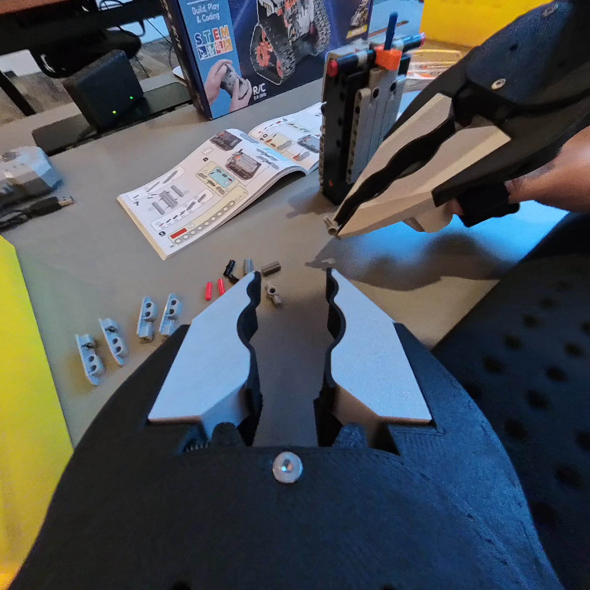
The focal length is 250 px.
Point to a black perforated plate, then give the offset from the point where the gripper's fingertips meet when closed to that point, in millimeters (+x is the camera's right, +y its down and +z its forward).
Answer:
[542,367], offset (139, 55, -15)

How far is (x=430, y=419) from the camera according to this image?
62mm

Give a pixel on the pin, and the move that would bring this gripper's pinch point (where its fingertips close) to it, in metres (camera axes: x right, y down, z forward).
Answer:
(330, 222), offset (0.027, -0.039, 0.028)

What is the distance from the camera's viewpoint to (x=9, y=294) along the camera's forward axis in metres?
0.188

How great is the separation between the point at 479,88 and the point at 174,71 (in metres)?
0.577

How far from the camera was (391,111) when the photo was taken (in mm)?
194

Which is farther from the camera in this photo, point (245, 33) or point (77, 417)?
point (245, 33)

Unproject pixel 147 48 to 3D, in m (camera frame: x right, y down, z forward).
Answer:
(-1.812, -3.023, 3.031)

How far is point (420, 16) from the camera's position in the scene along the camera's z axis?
0.587m

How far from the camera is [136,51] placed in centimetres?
165.3

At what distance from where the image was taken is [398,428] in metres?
0.061

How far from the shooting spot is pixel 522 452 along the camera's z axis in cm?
11.8

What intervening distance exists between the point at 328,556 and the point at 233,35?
0.474 m

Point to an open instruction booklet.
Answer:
(220,178)

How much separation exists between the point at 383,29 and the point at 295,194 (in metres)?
0.592

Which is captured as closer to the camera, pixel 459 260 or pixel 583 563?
pixel 583 563

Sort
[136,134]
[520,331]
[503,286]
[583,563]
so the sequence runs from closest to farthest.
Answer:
[583,563] → [520,331] → [503,286] → [136,134]

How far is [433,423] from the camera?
0.202 ft

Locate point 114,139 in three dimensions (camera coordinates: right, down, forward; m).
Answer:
(-0.262, -0.224, 0.358)

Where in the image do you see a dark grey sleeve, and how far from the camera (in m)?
[270, 267], 0.208 m

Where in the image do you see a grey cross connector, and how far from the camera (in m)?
(273,293), 0.193 m

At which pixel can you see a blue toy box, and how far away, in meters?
(255, 54), 0.346 meters

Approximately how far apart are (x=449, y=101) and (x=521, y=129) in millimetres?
49
